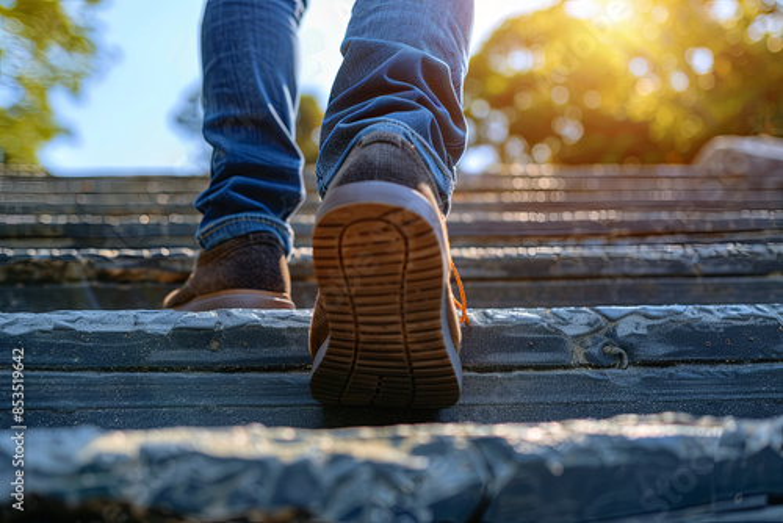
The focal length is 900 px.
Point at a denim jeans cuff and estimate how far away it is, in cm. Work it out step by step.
Pixel: (418, 144)
Endpoints: (317, 166), (453, 169)
Size in the image = √((453 - 317)² + (169 - 166)²) = 136 px
Physical size ≈ 12.0 cm
Distance = focal length × physical size / size in the image = 900 × 12.0 / 136 = 79.4 cm
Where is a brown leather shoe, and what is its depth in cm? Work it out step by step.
Pixel: (382, 287)
Endpoints: (376, 133), (389, 406)
Size in the image = √((389 - 376)² + (406 - 133)²) = 273 px
Physical size ≈ 21.8 cm
Distance = focal length × physical size / size in the image = 900 × 21.8 / 273 = 71.9 cm
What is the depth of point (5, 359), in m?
0.854
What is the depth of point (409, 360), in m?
0.736
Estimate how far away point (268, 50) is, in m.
1.035
